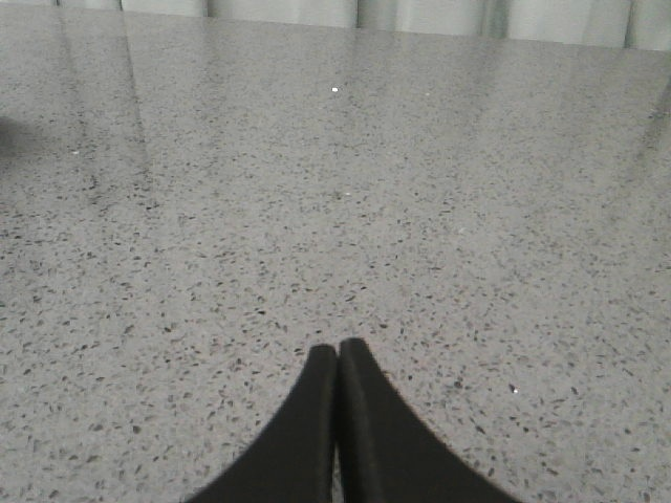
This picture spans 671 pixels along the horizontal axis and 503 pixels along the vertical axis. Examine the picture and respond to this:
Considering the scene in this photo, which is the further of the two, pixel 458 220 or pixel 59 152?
pixel 59 152

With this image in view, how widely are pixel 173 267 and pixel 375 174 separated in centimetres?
12.9

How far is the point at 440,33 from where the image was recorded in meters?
0.57

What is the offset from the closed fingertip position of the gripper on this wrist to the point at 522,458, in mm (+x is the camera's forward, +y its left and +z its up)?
(34, -53, -32)

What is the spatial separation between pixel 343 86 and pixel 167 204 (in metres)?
0.21

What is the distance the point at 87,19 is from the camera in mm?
540

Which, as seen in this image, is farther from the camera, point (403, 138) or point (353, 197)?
point (403, 138)

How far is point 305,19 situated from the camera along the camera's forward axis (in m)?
0.58

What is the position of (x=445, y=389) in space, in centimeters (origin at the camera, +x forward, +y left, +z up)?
(16.9, -3.5, -4.9)

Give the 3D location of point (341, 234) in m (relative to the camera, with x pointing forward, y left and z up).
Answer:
(0.241, -0.001, 0.003)

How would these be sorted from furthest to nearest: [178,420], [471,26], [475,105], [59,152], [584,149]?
1. [471,26]
2. [475,105]
3. [584,149]
4. [59,152]
5. [178,420]

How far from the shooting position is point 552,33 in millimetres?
567

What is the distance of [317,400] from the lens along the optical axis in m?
0.09

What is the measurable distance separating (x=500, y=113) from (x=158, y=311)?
11.46 inches

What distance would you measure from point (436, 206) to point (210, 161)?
0.428ft

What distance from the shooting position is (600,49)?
1.793 feet

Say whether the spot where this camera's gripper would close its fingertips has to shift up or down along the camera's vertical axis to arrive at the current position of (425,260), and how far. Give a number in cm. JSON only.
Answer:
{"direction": "up", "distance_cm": 2.3}

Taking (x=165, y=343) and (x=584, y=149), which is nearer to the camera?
(x=165, y=343)

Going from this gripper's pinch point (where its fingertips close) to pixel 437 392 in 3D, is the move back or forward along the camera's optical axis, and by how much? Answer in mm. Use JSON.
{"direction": "forward", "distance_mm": 51}

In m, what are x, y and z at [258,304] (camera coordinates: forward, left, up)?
(0.198, 0.031, -0.025)

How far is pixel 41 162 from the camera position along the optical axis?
0.28 metres

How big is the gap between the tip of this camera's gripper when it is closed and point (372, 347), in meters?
0.07

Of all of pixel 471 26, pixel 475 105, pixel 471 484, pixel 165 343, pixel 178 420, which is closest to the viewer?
pixel 471 484

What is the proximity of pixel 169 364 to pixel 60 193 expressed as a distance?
0.443 feet

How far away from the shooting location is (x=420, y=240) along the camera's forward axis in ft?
0.79

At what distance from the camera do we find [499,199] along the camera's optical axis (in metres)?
0.28

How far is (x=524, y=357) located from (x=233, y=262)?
0.12 metres
